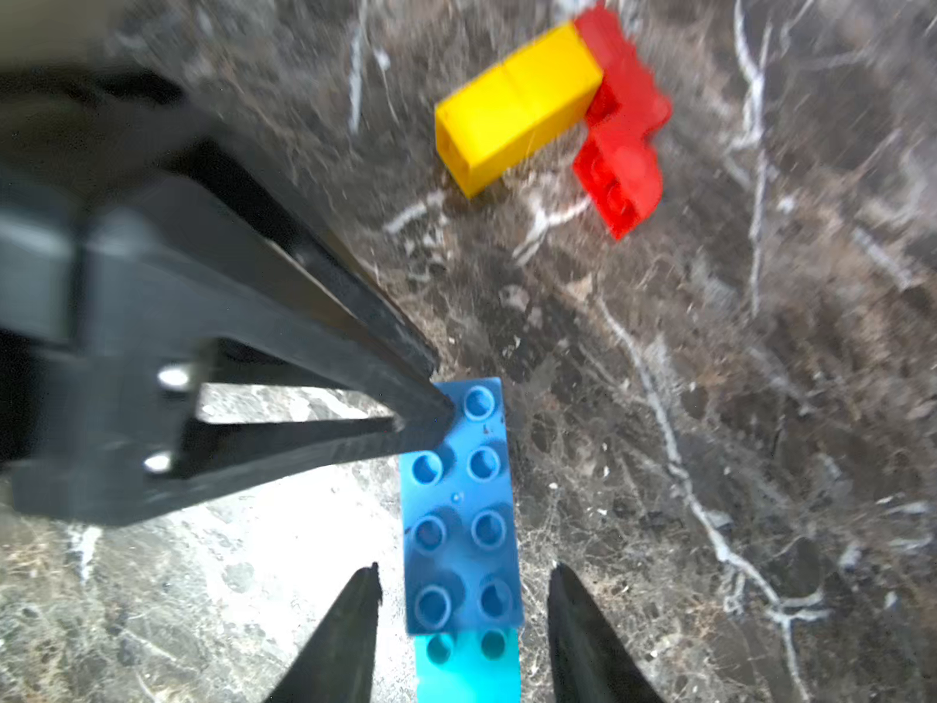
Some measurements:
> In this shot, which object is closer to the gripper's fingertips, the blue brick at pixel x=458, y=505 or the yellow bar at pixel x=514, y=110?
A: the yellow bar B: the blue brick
B: the blue brick
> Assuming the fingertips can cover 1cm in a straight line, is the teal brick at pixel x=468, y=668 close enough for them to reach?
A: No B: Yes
A: No
